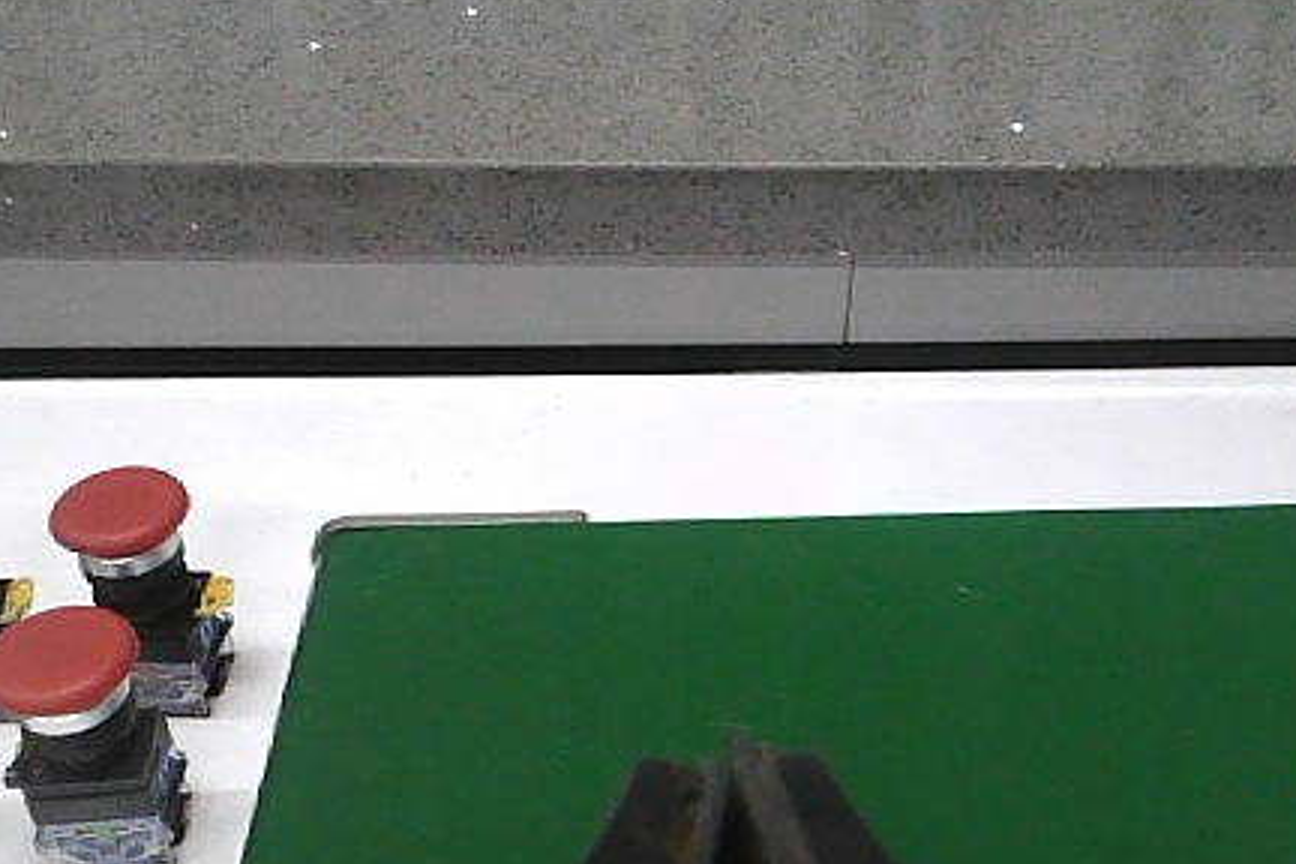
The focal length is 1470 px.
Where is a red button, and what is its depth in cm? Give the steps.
Position in the image: (124, 508)
Edges: (52, 511), (187, 511)
Apparent size = 187 - 52 = 135 px
Actual size: about 3.7 cm
Depth = focal length * actual size / apparent size = 1470 * 3.7 / 135 = 40.3 cm
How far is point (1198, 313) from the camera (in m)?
0.613
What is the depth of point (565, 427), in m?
0.589
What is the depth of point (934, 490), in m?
0.559
